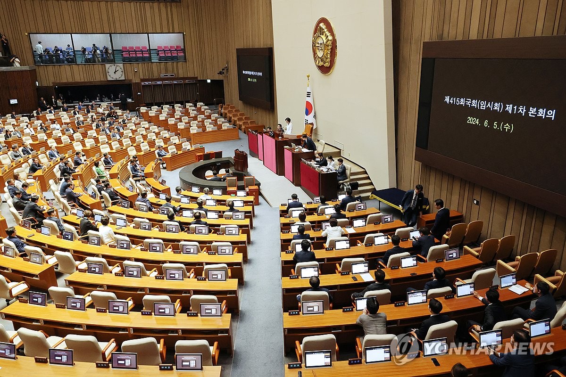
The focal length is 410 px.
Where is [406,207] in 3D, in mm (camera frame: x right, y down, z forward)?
(2830, 437, 9312)

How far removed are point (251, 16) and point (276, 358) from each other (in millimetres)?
18267

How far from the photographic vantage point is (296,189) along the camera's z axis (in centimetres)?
1262

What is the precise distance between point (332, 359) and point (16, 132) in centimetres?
1810

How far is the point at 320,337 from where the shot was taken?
453 centimetres

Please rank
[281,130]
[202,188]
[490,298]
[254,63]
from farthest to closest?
[254,63]
[281,130]
[202,188]
[490,298]

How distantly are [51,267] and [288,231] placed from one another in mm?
4472

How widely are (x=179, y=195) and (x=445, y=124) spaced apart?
7.10 m

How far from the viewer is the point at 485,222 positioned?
8.32 m

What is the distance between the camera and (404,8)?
10.2 m

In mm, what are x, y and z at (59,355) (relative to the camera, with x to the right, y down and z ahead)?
(-2433, 1813, 4430)

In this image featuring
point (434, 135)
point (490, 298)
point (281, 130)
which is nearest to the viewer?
point (490, 298)

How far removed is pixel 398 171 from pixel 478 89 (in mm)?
3720

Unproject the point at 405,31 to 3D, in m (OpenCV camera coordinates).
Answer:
(3.08, -3.93, 10.22)

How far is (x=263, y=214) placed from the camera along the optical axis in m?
11.2

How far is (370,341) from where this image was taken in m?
4.40

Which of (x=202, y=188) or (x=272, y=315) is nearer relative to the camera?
(x=272, y=315)

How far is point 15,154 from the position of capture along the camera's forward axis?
578 inches

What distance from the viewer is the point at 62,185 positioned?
10.8 meters

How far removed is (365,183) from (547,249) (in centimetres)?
567

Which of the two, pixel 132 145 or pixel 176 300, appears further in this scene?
pixel 132 145

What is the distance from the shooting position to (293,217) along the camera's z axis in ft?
29.8

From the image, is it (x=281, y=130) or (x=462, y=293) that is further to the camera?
(x=281, y=130)
